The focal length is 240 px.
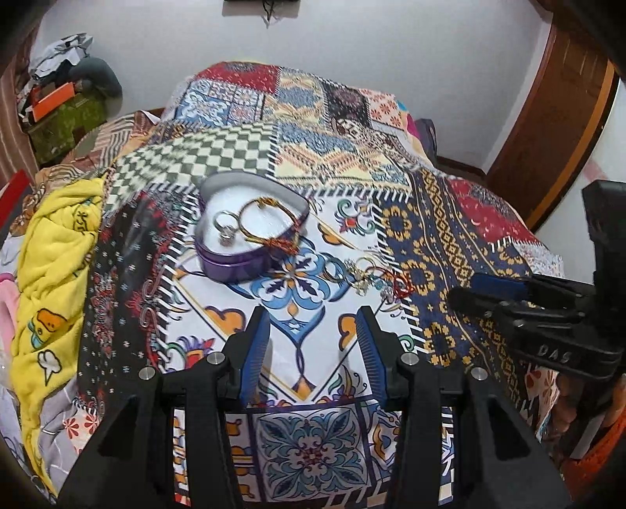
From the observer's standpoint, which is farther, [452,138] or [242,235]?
[452,138]

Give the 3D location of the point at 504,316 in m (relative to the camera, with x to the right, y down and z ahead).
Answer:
(0.115, 0.038, 0.108)

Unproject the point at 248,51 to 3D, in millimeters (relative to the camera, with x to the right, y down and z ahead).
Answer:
(-371, -1139, 966)

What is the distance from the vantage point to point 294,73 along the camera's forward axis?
2.042 ft

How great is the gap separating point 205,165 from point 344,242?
178 millimetres

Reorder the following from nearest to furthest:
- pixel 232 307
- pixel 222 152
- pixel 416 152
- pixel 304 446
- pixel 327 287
1. pixel 304 446
2. pixel 232 307
3. pixel 327 287
4. pixel 222 152
5. pixel 416 152

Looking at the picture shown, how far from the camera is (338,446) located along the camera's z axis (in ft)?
0.374

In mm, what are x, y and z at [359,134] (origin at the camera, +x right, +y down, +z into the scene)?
(121, -313, 576)

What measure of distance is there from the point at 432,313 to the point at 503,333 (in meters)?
0.100

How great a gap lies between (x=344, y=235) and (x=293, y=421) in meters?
0.175

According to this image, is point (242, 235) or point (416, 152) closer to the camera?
point (242, 235)

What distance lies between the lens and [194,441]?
0.133ft

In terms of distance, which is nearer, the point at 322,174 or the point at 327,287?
the point at 327,287

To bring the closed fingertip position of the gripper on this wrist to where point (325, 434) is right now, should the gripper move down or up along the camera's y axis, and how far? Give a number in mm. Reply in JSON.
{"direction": "down", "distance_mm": 78}

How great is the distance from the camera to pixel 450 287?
229 mm

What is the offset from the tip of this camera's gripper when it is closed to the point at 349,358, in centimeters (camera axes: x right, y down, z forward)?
(2.6, 4.1, 2.8)

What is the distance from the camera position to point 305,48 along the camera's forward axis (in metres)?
1.005

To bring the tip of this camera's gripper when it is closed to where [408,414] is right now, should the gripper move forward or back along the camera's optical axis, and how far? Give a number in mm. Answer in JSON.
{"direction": "back", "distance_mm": 79}

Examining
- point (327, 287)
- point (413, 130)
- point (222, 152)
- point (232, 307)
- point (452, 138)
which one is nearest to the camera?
point (232, 307)

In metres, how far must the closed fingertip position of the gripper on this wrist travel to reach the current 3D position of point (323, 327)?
0.046

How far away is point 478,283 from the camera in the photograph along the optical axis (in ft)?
0.545

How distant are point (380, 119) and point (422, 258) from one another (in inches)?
23.00

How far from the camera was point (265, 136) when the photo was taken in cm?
27.8

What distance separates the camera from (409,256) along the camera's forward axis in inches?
9.60

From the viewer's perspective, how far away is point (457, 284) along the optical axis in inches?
9.26

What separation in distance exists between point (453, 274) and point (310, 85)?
67.6 cm
